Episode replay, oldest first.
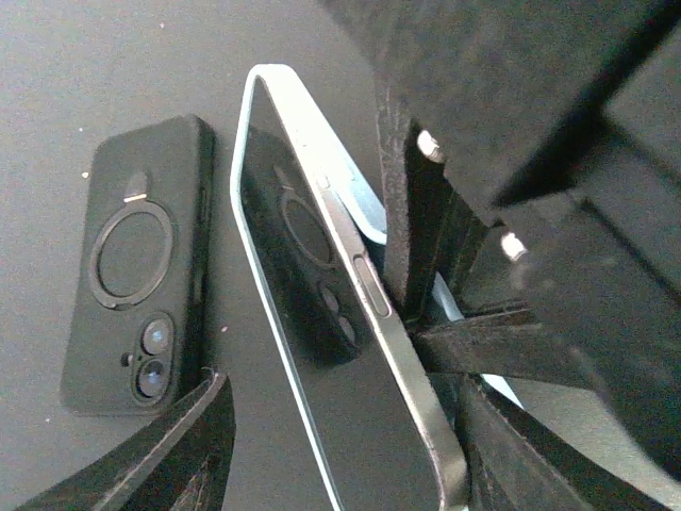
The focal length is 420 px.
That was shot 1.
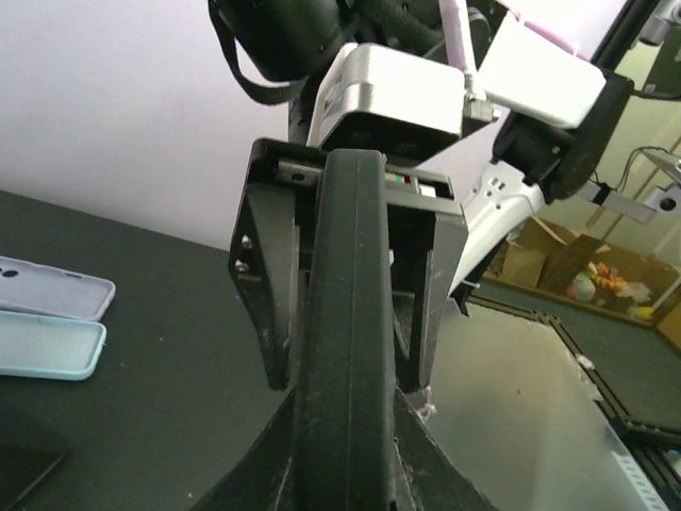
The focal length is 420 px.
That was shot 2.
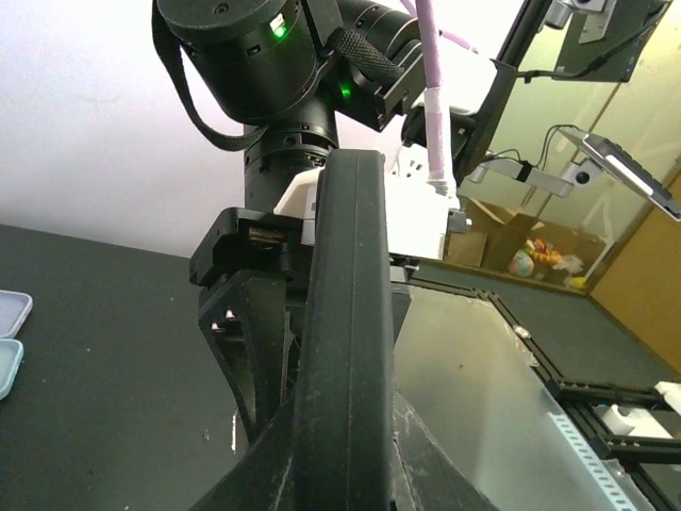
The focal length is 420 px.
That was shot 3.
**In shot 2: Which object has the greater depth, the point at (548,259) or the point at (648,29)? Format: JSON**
{"answer": "point at (548,259)"}

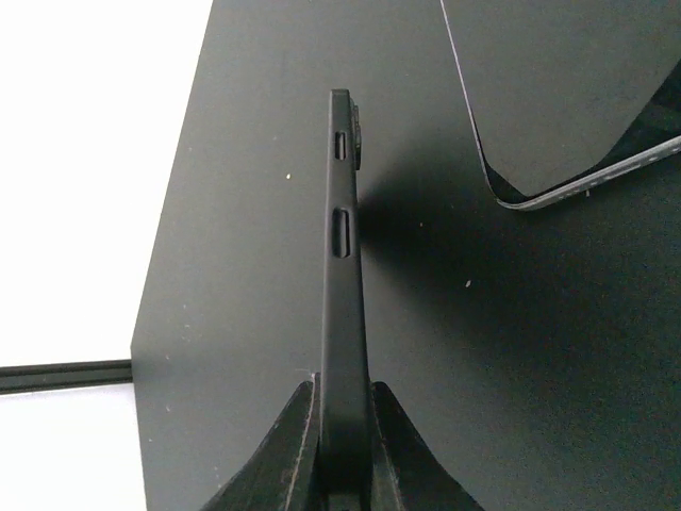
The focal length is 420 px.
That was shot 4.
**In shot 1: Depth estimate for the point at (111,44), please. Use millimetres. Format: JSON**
{"answer_mm": 283}

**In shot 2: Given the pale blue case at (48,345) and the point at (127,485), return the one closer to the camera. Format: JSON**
{"answer": "point at (127,485)"}

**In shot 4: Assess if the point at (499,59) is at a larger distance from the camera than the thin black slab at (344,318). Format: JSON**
{"answer": true}

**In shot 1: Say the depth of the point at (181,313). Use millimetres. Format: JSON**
{"answer_mm": 185}

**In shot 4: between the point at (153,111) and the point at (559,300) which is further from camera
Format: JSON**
{"answer": "point at (153,111)"}

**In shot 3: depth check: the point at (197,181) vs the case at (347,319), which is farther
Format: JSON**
{"answer": "point at (197,181)"}

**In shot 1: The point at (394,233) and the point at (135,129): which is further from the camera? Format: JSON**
{"answer": "point at (135,129)"}

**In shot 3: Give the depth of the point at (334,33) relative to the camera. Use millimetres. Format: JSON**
{"answer_mm": 222}

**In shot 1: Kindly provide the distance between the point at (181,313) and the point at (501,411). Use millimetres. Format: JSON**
{"answer_mm": 149}

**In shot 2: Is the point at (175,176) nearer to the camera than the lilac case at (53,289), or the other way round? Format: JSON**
{"answer": "lilac case at (53,289)"}

